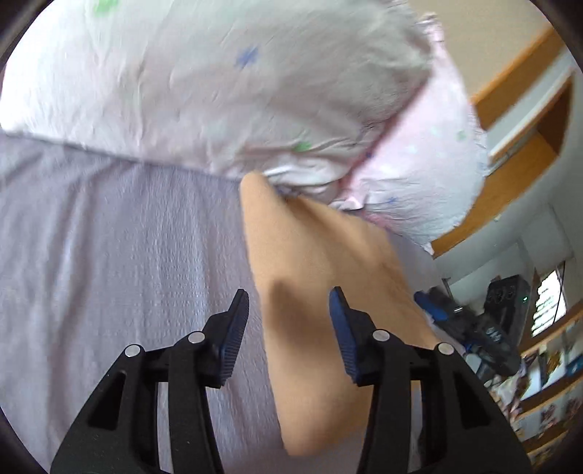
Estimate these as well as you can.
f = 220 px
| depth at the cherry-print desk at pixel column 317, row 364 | No cherry-print desk in view |
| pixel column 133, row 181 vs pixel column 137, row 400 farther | Pixel column 133, row 181 |
